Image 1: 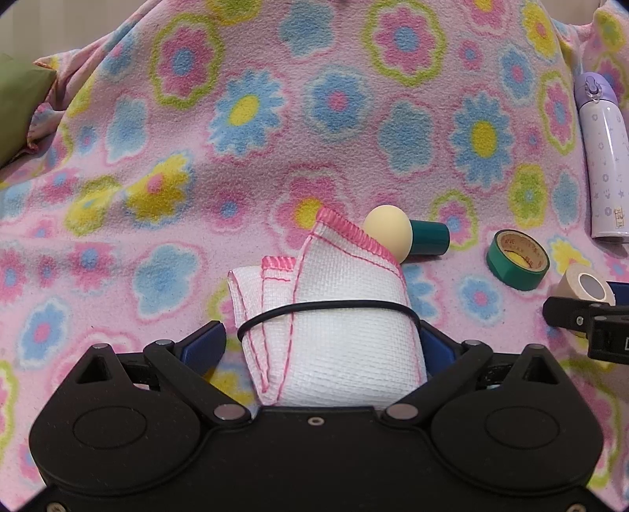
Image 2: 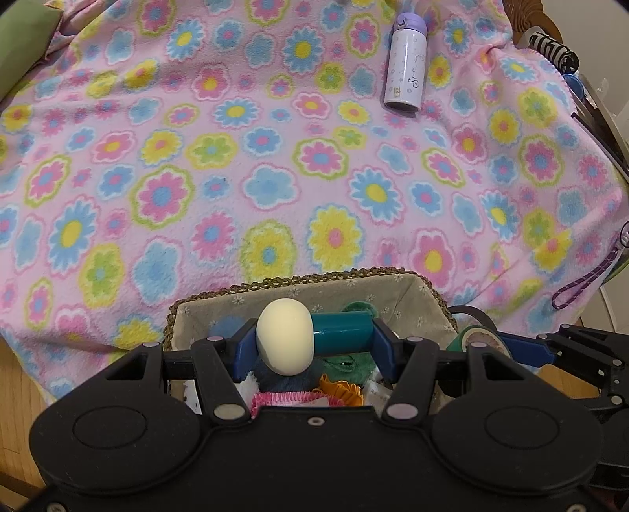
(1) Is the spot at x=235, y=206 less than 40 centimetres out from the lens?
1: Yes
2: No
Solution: 1
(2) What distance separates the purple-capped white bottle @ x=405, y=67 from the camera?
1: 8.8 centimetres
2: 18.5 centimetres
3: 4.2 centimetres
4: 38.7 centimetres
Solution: 4
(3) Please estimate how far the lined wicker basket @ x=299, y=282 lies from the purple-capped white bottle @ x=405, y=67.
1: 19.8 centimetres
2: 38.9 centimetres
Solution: 2
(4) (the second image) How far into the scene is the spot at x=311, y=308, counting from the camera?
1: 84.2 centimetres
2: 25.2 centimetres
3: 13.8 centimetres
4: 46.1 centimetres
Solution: 2
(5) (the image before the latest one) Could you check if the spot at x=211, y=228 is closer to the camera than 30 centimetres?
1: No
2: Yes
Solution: 2
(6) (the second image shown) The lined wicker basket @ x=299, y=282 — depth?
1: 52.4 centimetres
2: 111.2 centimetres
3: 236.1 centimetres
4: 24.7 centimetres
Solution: 4
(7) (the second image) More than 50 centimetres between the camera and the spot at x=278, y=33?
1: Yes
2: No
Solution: 2
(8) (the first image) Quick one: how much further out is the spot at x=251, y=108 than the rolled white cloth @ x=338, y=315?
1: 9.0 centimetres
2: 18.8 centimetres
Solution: 1
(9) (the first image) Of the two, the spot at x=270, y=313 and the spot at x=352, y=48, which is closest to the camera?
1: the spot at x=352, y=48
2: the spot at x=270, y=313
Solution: 2
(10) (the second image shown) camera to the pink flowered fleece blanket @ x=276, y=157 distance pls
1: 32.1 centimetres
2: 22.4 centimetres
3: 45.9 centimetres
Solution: 1
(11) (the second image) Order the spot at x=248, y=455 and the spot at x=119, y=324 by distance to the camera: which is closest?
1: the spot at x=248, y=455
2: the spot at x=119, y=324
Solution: 1
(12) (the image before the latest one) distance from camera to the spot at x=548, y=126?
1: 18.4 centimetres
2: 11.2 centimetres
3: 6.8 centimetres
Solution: 1
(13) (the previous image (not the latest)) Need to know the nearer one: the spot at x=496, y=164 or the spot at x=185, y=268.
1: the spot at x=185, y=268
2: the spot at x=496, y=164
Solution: 1
